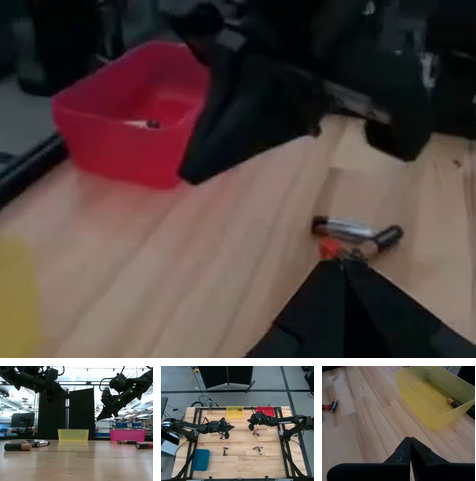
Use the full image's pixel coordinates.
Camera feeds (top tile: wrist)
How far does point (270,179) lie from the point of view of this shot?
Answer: 47.4 cm
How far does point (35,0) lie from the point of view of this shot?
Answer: 229.5 cm
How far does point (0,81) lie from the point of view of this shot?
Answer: 263.0 cm
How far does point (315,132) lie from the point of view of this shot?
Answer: 28.3 cm
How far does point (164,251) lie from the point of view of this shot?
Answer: 39.4 cm
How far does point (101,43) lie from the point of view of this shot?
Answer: 234.9 cm
